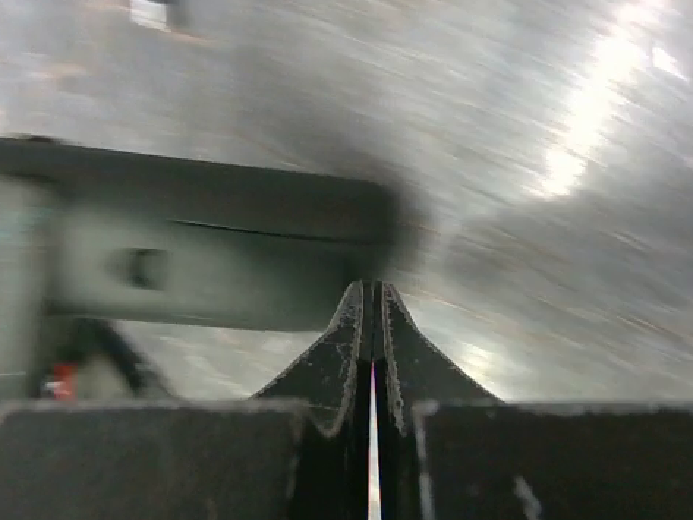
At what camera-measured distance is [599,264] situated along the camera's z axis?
0.132 metres

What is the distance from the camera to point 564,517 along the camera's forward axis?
30mm

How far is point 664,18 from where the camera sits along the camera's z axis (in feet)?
0.352

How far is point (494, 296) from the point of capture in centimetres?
15.5

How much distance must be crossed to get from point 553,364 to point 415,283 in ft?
0.151

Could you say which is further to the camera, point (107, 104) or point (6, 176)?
point (107, 104)

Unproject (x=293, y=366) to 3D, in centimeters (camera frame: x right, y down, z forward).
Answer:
(-0.8, 1.7, 9.5)

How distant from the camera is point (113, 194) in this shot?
138 millimetres

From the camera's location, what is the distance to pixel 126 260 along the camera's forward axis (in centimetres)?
14.0

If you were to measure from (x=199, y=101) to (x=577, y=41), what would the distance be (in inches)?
5.78

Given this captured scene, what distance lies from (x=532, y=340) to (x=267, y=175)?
0.272ft

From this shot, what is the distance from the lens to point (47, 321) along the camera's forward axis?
0.141 meters

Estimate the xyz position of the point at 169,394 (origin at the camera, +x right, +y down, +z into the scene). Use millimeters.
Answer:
(-94, 72, 316)

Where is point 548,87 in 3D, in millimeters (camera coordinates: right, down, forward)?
(47, -40, 127)

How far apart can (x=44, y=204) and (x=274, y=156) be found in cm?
8.3

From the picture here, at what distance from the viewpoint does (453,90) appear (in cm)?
14.4

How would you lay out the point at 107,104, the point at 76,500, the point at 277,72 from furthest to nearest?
the point at 107,104 → the point at 277,72 → the point at 76,500

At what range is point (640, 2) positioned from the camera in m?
0.109

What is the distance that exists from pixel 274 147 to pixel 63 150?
7.4cm

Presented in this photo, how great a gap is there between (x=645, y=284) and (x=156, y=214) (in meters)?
0.115

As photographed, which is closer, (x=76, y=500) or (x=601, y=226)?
(x=76, y=500)

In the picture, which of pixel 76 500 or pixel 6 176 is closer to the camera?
pixel 76 500

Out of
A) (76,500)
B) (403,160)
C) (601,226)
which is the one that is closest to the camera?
(76,500)
